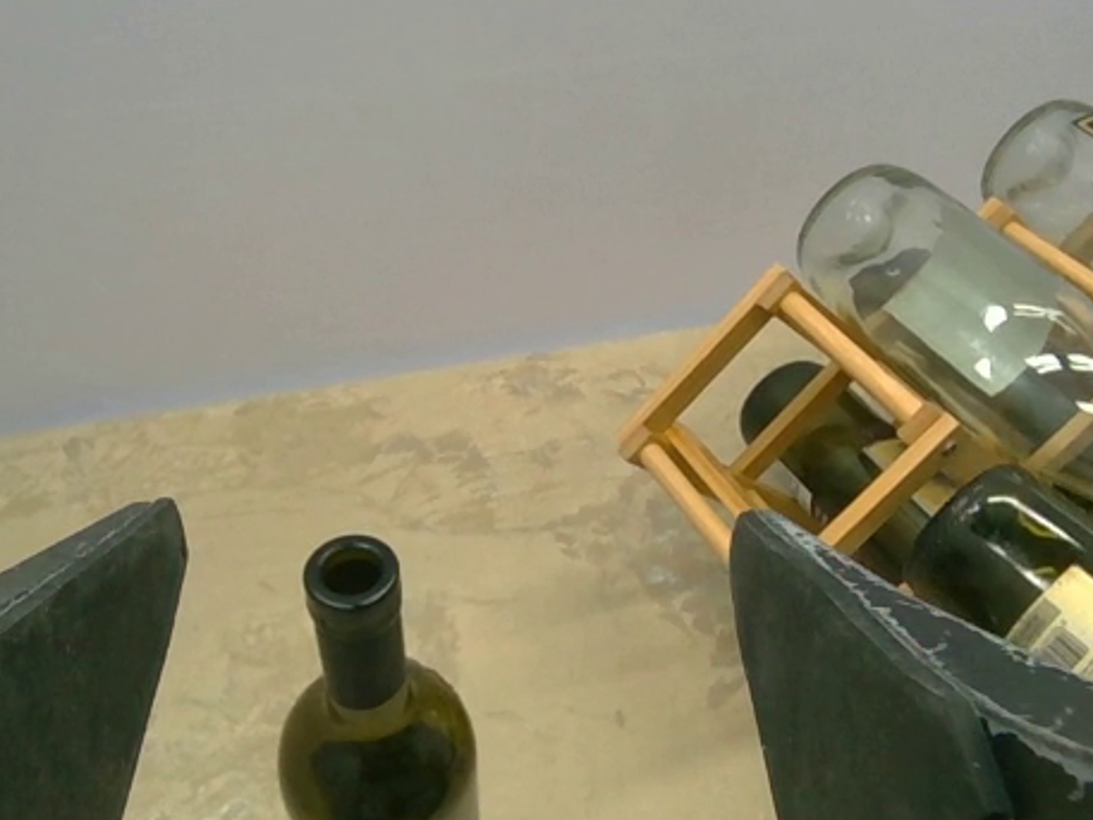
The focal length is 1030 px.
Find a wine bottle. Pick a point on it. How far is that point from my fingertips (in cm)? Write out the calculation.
Where the fingertips would meet: at (454, 527), depth ≈ 14.8 cm
Wine bottle: at (376, 732), depth ≈ 35.2 cm
Ahead = object depth - fingertip depth = 35.2 - 14.8 = 20.4 cm
Right of the fingertips ≈ -3.7 cm
Down from the fingertips ≈ 10.4 cm
Distance = √(ahead² + right² + down²) = √(20.4² + (-3.7)² + 10.4²) = 23.2 cm
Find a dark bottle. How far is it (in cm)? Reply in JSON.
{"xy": [1010, 560], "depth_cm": 39.0}
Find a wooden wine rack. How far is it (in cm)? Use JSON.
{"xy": [713, 488], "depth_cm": 51.9}
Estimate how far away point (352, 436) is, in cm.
77.3
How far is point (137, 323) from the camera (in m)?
0.759
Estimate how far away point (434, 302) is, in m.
0.808
